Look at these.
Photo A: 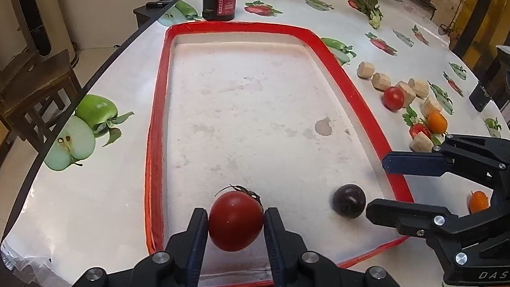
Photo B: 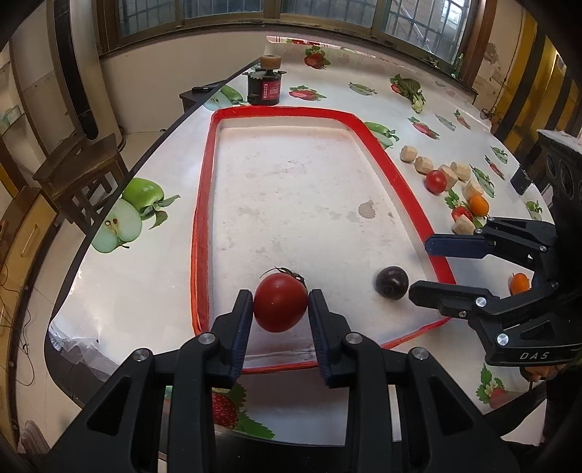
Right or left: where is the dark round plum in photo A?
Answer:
Right.
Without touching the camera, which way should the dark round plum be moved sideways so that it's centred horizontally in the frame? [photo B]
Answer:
Left.
